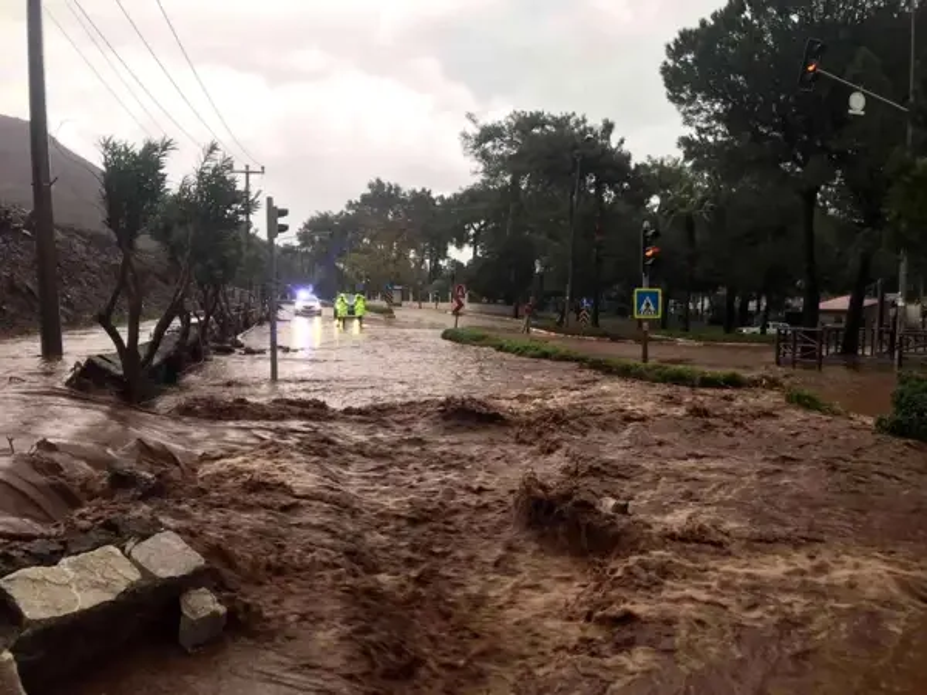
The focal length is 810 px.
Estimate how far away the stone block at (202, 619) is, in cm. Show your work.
Endpoints: (200, 587), (200, 647)
Physical size ~ 30.1 cm
Size in the image = 647 - 587 = 60 px
Distance = focal length * physical size / size in the image = 810 * 30.1 / 60 = 406.4 cm
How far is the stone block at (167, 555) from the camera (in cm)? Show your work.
Endpoints: (129, 558), (203, 558)
Physical size ~ 38.6 cm
Size in the image = 203 - 129 = 74 px
Distance = focal length * physical size / size in the image = 810 * 38.6 / 74 = 422.5 cm
